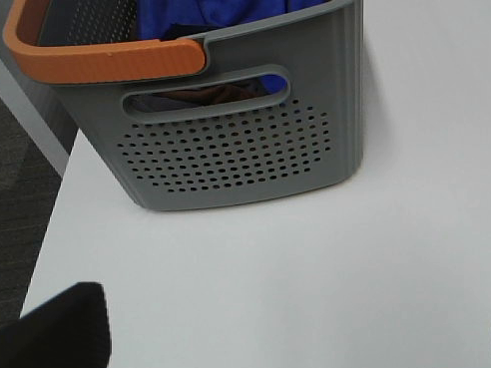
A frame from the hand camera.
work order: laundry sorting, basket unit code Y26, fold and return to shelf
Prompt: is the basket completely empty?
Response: no, there's fabric in it

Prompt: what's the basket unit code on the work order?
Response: Y26

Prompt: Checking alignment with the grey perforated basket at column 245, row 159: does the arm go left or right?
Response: left

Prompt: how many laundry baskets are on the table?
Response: there is one laundry basket.

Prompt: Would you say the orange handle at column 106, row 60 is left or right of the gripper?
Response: left

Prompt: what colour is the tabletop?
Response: white

